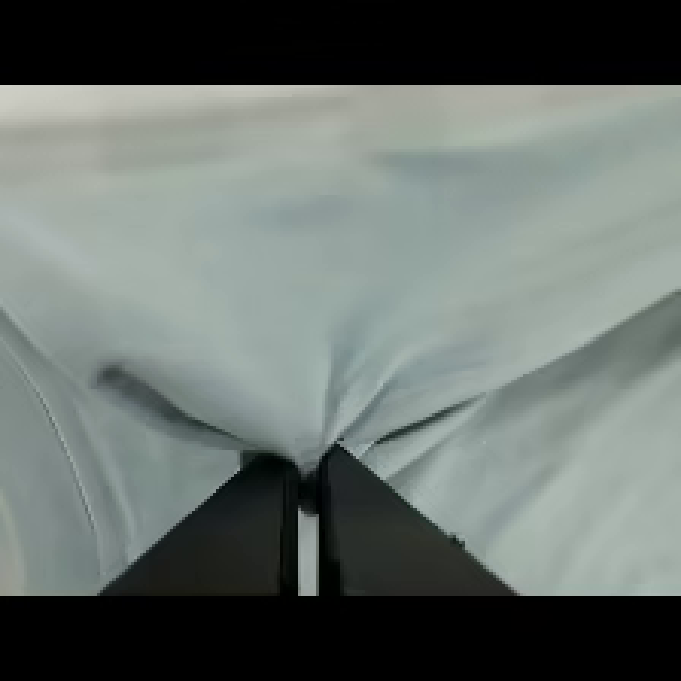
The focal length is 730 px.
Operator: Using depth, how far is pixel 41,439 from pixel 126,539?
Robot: 42 mm.
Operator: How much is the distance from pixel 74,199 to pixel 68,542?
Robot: 107 mm.
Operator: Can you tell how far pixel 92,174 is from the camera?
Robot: 222 mm.
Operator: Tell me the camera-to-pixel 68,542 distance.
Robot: 231 mm.
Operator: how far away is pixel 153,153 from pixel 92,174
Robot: 20 mm.
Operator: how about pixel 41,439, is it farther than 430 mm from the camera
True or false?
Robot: False.
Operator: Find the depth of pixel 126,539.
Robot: 234 mm.
